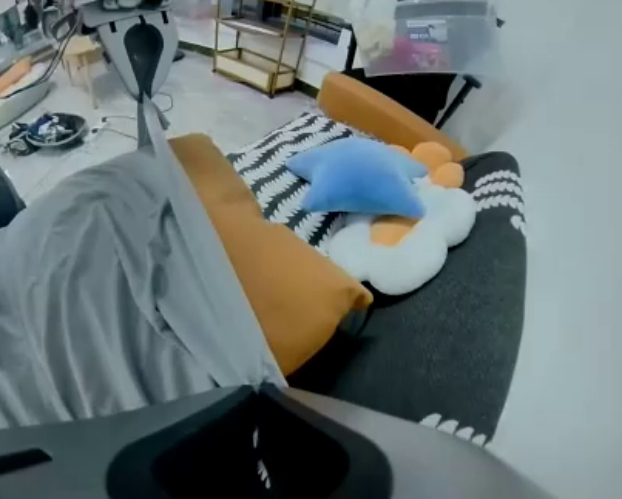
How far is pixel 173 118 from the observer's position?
1.29 m

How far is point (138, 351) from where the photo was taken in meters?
0.14

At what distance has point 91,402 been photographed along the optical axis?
0.11 m

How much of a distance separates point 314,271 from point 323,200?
0.964ft

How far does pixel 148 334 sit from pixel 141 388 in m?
0.04

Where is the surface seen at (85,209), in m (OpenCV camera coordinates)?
(-0.249, -0.054, 0.188)

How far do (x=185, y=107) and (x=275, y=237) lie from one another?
171.8 centimetres

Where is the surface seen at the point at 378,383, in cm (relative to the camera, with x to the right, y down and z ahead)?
(10.0, 18.1, 29.1)

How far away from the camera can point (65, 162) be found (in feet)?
2.99

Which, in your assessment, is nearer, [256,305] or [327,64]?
[256,305]

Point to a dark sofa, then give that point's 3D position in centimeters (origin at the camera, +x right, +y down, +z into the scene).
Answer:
(457, 306), at (21.7, 7.8, 31.9)

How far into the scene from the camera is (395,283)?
16.86 inches

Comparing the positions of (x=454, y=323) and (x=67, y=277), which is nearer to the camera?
(x=67, y=277)

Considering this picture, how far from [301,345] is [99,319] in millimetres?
187

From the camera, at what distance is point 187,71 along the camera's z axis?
1661 mm

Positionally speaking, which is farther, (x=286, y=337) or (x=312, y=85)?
(x=312, y=85)

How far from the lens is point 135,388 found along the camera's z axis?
12.1 cm

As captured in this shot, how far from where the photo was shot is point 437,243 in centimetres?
41.3
